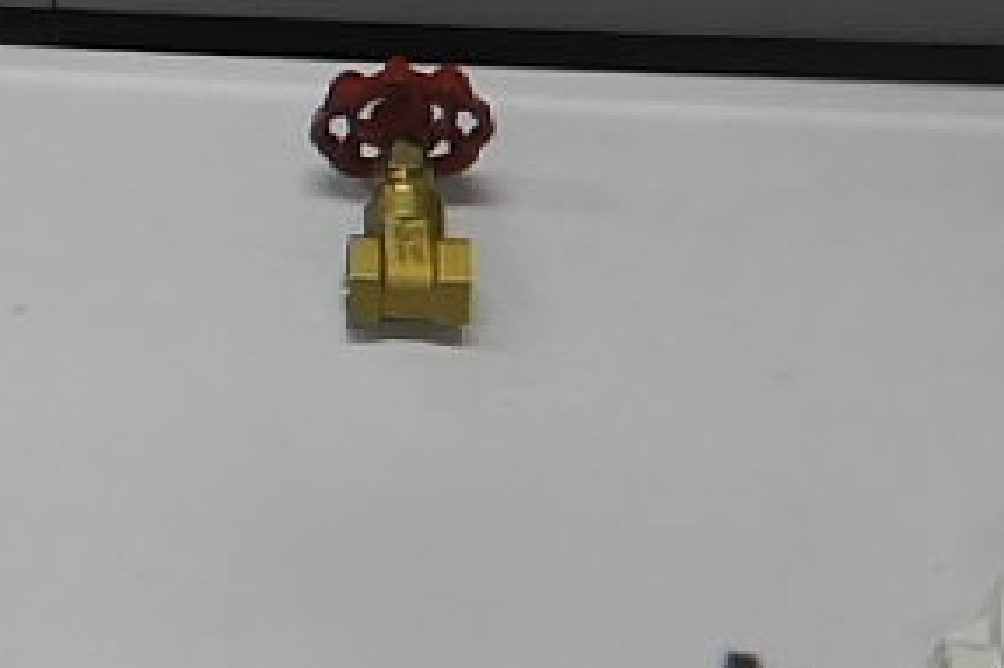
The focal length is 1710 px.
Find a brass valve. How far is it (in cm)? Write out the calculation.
Position in the image: (393, 127)
Edge pixels: (402, 61), (402, 323)
Span in pixels = 323 - 61 = 262 px
Physical span ≈ 7.3 cm
Depth = focal length * physical span / span in pixels = 1710 * 7.3 / 262 = 47.6 cm
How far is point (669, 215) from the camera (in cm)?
51.7
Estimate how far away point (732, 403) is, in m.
0.468
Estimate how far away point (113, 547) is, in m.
0.421
